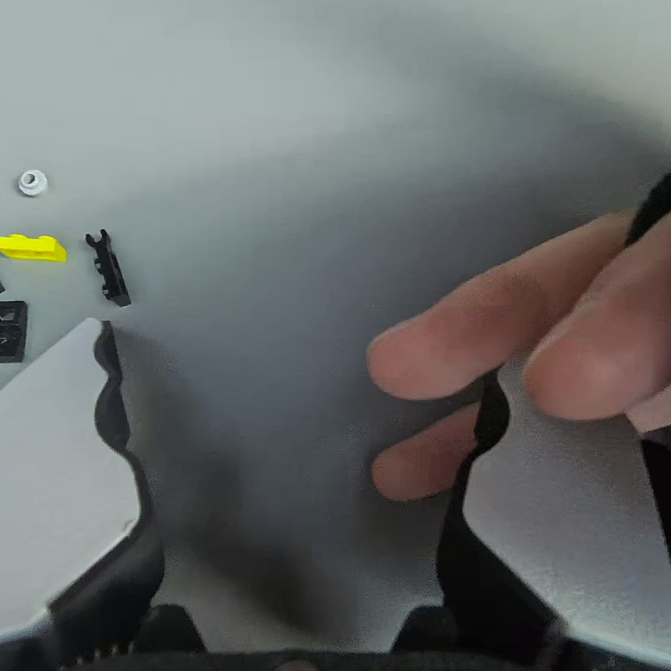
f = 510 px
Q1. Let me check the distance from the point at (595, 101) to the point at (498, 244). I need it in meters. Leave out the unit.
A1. 0.059

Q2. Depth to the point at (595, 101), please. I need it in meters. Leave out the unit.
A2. 0.167

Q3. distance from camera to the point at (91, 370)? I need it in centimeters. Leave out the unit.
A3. 9.7

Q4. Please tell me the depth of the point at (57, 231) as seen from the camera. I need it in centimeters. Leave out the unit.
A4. 14.4

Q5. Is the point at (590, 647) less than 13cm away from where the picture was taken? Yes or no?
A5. Yes

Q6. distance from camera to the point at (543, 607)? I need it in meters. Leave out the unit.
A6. 0.062

